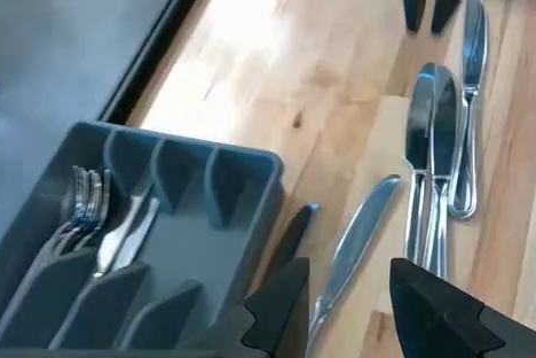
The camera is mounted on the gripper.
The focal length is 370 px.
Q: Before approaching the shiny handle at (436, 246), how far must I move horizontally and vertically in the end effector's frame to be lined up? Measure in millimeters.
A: right: 74 millimeters; down: 60 millimeters
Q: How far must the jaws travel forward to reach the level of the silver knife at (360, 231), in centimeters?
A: about 16.7 centimeters
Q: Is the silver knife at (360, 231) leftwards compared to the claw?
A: no
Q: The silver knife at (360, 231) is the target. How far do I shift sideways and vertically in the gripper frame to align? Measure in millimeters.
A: right: 21 millimeters; down: 58 millimeters
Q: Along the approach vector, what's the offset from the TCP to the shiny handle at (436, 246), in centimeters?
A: about 14.5 centimeters
